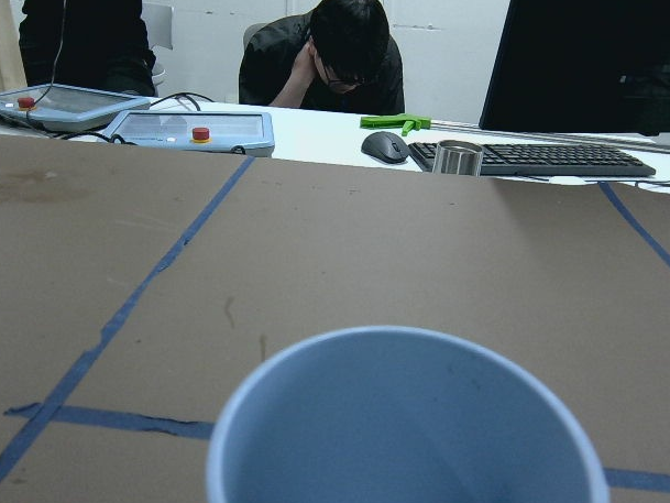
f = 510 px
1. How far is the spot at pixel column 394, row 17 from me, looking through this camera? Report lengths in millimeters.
2277 mm
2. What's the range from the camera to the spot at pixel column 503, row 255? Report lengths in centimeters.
41.8 cm
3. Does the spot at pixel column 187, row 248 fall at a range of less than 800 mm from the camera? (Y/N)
Y
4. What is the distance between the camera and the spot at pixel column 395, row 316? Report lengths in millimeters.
332 mm
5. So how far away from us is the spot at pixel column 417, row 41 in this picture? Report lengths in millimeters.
2315 mm
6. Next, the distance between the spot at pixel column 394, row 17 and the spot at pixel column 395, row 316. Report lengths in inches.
88.3 in
